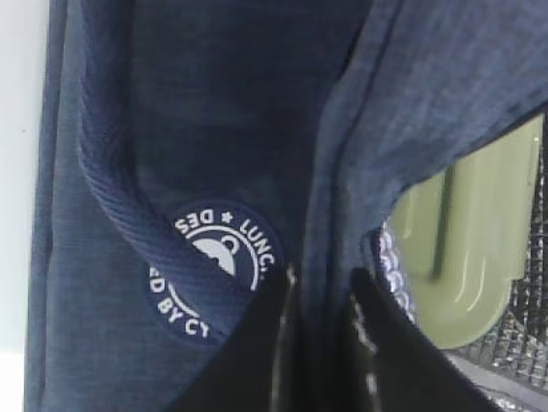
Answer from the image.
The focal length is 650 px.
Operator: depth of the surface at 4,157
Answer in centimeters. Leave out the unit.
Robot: 23.5
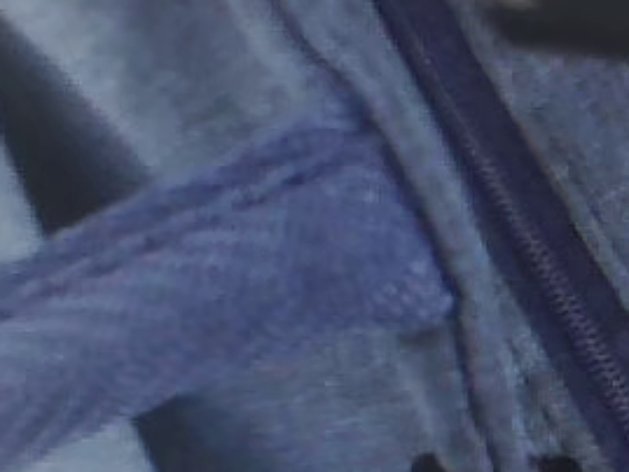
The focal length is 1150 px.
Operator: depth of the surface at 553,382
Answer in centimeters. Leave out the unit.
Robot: 11.3
